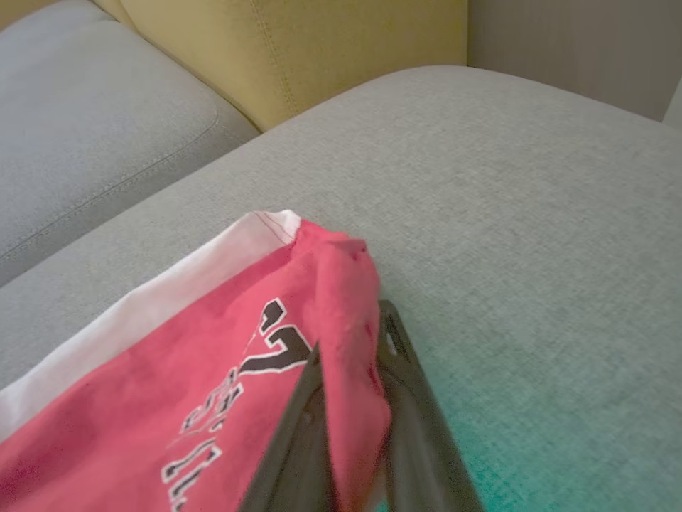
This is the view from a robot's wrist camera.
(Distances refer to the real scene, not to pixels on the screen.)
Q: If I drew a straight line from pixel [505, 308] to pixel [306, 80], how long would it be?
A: 15 inches
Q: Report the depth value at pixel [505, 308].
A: 5 inches
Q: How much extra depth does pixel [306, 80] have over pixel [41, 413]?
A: 11 inches
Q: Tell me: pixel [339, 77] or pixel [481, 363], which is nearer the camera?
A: pixel [481, 363]
